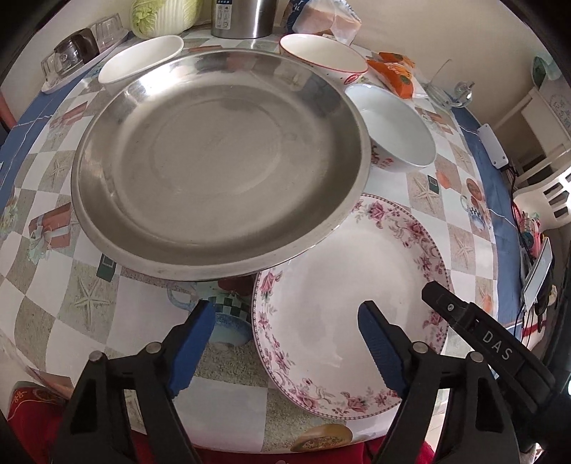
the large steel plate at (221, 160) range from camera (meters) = 0.156
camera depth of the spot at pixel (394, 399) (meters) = 0.130
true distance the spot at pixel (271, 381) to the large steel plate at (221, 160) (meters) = 0.174
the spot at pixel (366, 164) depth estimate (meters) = 0.135
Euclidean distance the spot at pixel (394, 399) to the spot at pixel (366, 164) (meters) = 0.186
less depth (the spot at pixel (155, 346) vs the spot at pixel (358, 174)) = spot at pixel (155, 346)
